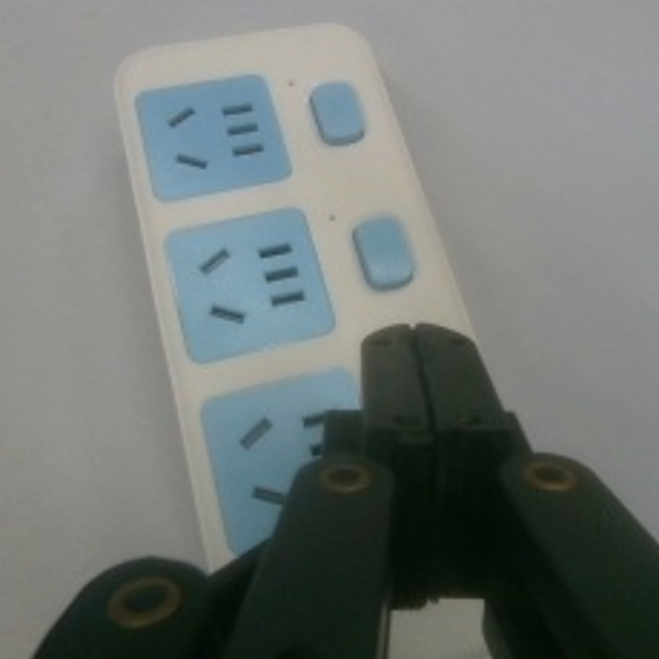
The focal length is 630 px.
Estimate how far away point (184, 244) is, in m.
0.146
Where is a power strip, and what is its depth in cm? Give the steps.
Location: (296, 259)
Opposite edges: (157, 313), (444, 256)
Span in pixels = sqrt((444 - 157)^2 + (313 - 256)^2) = 293 px
Real span: about 6.9 cm
Distance from the camera = focal length * real span / span in pixels = 630 * 6.9 / 293 = 14.8 cm
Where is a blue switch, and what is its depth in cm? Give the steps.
Location: (382, 242)
Opposite edges: (363, 261), (409, 246)
Span in pixels = sqrt((409 - 363)^2 + (261 - 246)^2) = 48 px
Real span: about 1.2 cm
Distance from the camera = focal length * real span / span in pixels = 630 * 1.2 / 48 = 15.8 cm
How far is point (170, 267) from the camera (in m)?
0.144
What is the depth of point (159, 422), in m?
0.162
